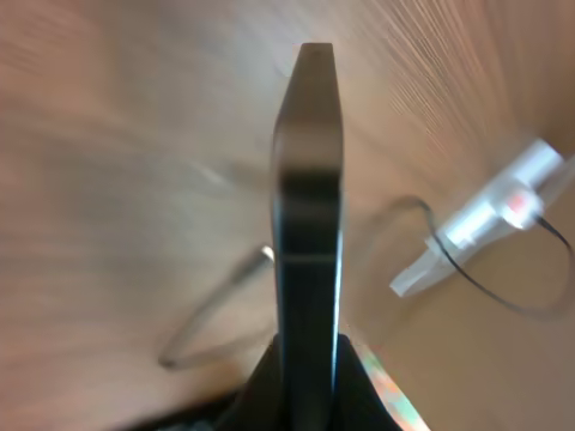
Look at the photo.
The distance between the lens and the phone seen at (310, 205) is 5.1 centimetres.
From the viewpoint of this photo, the spot at (104, 253) is 19.8 centimetres away.
Looking through the camera, the spot at (424, 345) is about 89.3 centimetres away.
